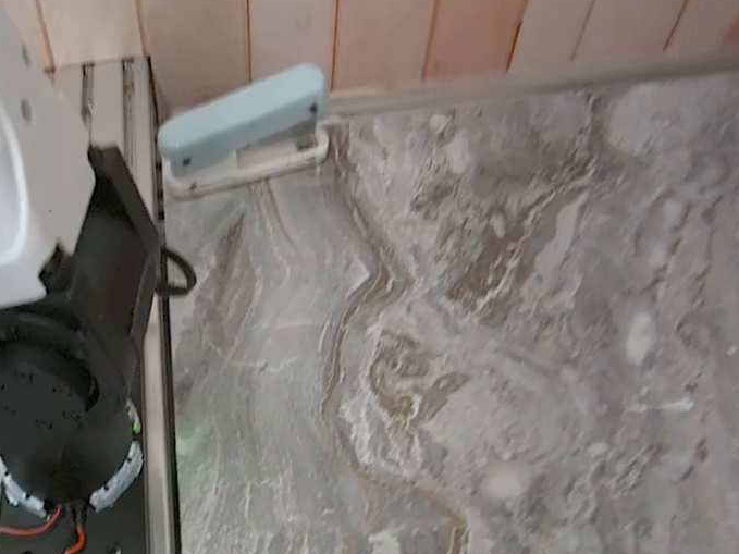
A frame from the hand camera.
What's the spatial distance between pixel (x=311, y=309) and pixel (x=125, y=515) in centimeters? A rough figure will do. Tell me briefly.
About 15 centimetres.

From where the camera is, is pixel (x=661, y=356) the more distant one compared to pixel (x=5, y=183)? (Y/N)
Y

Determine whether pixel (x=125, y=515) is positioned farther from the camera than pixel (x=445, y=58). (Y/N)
N

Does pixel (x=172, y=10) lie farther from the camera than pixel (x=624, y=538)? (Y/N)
Y

